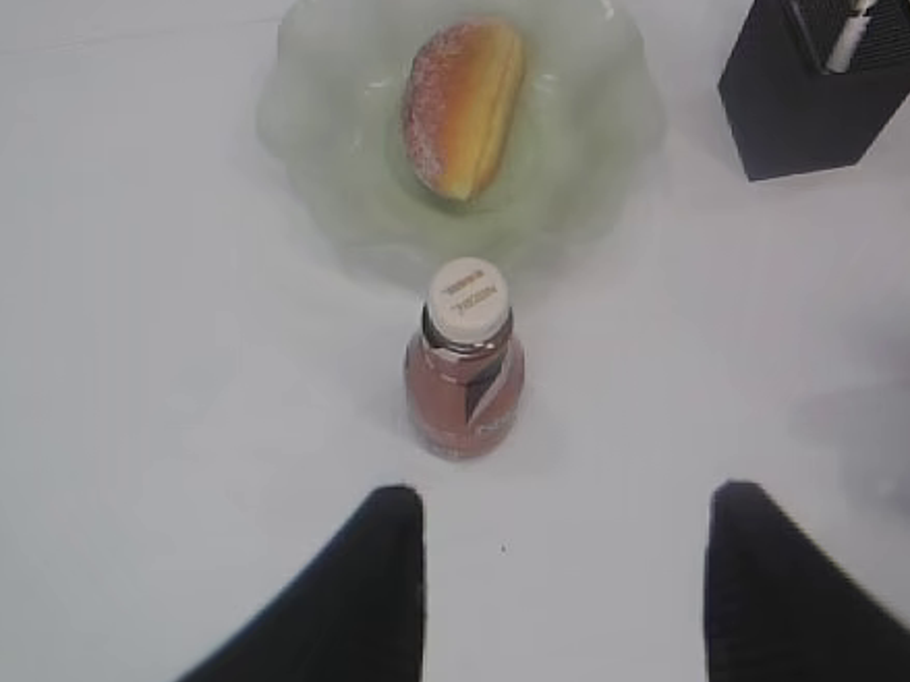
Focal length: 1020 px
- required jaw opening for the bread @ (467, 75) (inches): 2.3
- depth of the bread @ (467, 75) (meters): 0.553
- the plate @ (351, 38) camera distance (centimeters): 59.0
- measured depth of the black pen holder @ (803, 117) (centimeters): 54.9
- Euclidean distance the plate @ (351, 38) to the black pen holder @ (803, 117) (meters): 0.259
